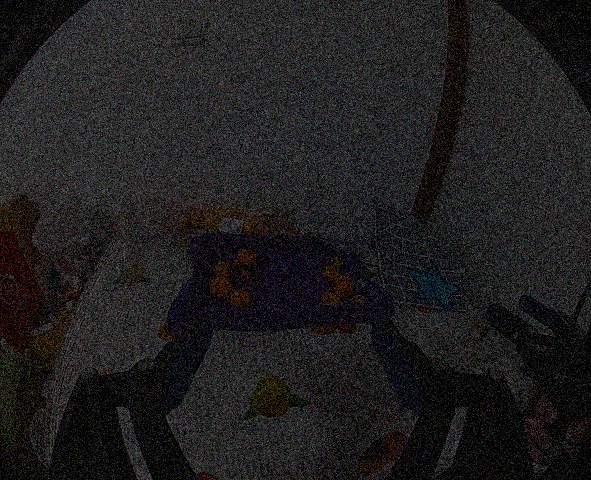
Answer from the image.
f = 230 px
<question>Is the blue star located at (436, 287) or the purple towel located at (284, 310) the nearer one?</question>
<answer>The purple towel is nearer the lens.</answer>
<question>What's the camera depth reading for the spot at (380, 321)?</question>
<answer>Somewhere near 10.6 centimeters.</answer>
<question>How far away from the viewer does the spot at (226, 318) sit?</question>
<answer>Somewhere near 32.0 centimeters.</answer>
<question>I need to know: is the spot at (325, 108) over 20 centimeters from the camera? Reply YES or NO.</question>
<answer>YES</answer>
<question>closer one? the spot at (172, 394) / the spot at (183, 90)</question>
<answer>The spot at (172, 394) sits closer.</answer>
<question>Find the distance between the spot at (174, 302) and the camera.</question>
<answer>That's 31.6 centimeters.</answer>
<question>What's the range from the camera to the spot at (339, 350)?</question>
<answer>It's about 33.1 centimeters away.</answer>
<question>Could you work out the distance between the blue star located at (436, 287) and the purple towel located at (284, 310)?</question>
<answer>My estimate is 37.3 centimeters.</answer>
